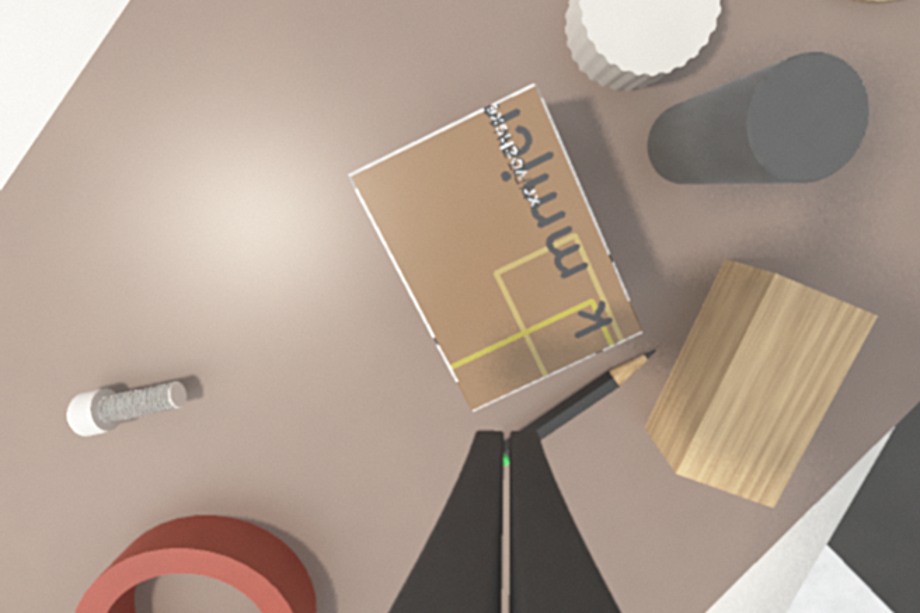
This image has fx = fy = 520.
1. The cylinder at [766, 126] — depth?
14.3 centimeters
2. Should the TCP slide left or right to align with the cap at [643, 4]?
right
3. Are your fingers closer to the box at [498, 247] or the roll of tape at [198, 551]?
the box
4. Estimate the distance between the camera and the block at [755, 380].
20.7 centimeters
